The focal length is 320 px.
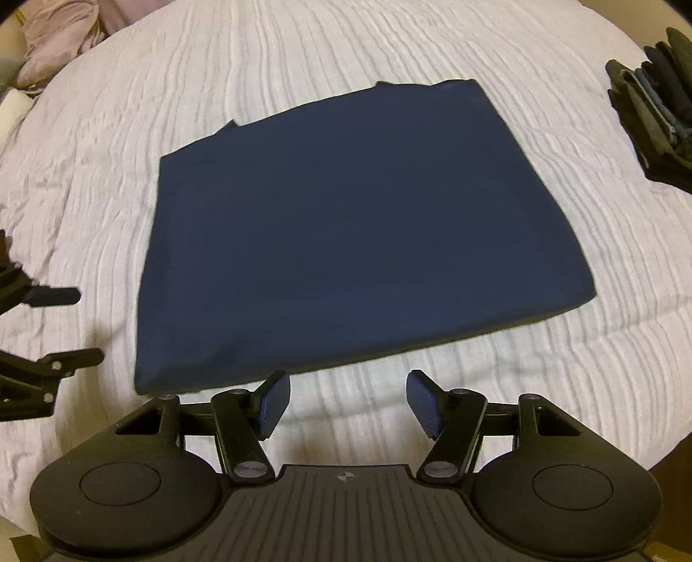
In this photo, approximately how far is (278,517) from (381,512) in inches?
0.70

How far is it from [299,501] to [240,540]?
0.046 ft

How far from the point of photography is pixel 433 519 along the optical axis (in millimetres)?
44

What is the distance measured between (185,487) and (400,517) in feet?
0.13

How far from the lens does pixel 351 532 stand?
4.2cm

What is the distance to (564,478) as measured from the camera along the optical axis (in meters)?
0.05

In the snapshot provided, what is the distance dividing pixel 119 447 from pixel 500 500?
0.264ft

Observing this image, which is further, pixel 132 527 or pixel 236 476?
pixel 236 476

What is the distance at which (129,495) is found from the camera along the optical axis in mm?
41

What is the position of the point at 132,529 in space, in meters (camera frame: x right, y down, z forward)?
(-0.034, 0.038, 0.033)

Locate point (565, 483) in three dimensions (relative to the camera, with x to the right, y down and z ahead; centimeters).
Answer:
(4.4, 3.7, 4.5)

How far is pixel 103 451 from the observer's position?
51mm

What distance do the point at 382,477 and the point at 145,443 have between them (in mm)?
54

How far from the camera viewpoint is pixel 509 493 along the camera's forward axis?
0.151ft

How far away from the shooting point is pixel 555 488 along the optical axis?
44 millimetres

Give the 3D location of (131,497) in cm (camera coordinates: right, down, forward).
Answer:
(-3.9, 3.6, 4.1)

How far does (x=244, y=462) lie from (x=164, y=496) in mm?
19

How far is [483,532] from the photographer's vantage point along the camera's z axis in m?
0.04

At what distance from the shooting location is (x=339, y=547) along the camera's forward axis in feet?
0.13
